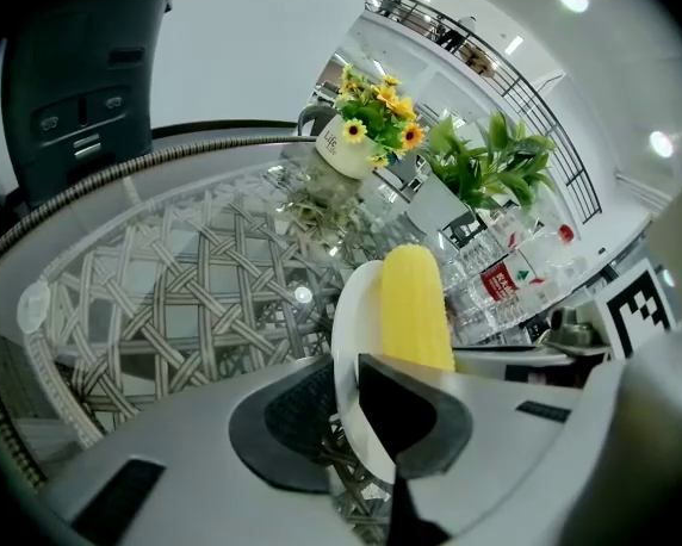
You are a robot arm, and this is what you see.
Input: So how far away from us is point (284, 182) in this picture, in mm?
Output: 205
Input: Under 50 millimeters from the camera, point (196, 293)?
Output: No
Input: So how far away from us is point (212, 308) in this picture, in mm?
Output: 99
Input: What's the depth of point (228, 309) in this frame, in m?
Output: 0.105
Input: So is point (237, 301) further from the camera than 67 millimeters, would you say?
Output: Yes
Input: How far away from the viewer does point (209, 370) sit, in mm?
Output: 81
